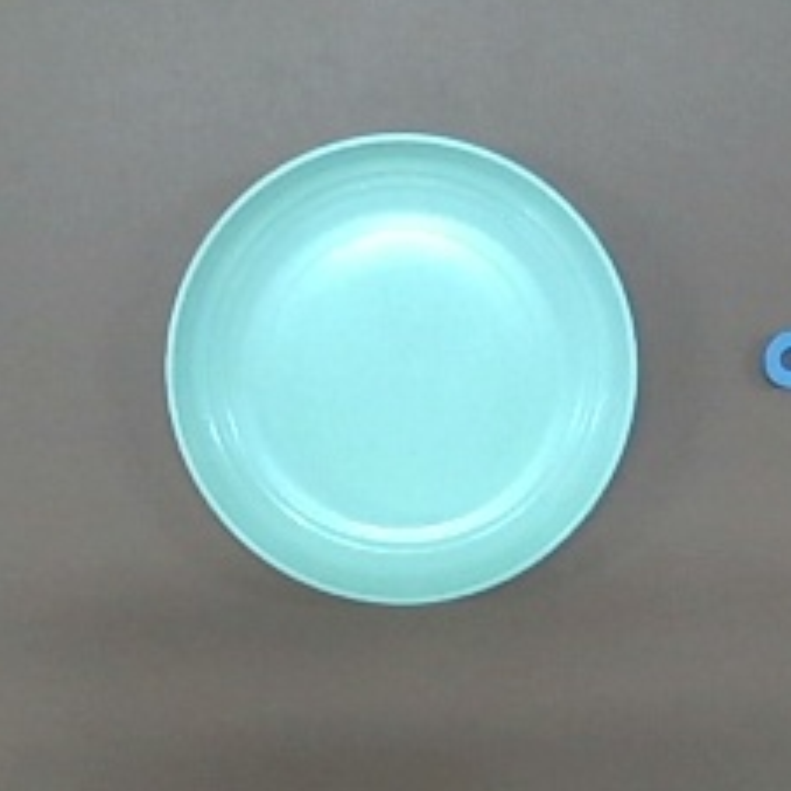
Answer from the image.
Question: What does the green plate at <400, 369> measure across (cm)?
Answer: ~19.7cm

